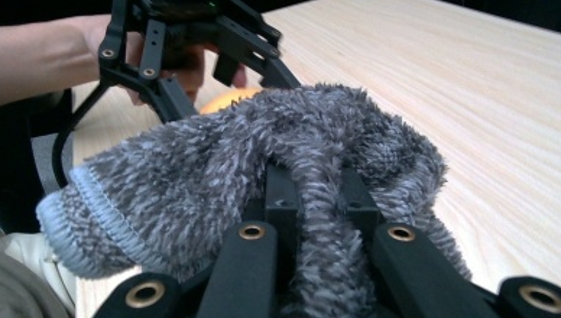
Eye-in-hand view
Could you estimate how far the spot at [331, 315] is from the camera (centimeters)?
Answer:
6.3 centimetres.
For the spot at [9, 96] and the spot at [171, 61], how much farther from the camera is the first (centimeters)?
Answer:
7.1 centimetres.
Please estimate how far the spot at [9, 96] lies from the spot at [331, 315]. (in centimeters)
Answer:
36.3 centimetres.
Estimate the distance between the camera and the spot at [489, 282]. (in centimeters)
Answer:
18.8 centimetres.
